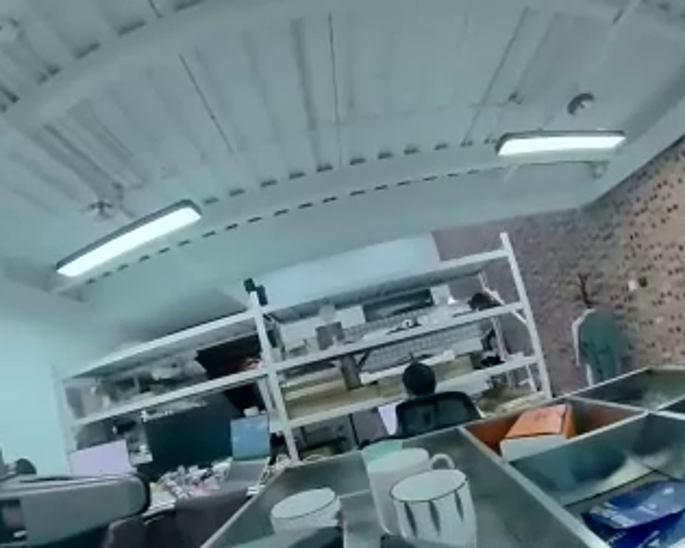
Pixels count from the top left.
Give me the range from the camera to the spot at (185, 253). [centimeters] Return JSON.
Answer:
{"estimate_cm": 319.2}
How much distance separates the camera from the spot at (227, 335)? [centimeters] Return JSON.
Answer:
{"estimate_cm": 269.5}
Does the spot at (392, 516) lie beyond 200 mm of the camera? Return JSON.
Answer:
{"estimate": true}
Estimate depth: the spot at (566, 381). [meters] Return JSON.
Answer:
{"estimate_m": 3.840}
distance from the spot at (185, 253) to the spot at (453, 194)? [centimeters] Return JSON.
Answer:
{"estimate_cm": 268.2}
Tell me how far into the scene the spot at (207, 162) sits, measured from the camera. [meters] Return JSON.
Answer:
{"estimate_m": 2.273}
